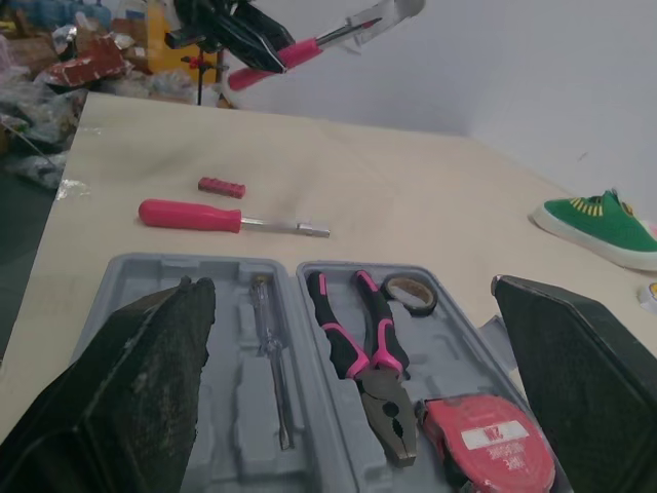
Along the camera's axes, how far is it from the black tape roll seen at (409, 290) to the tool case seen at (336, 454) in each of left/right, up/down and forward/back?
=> 61 millimetres to the left, 61 millimetres down, 138 millimetres back.
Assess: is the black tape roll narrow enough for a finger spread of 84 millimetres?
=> Yes.
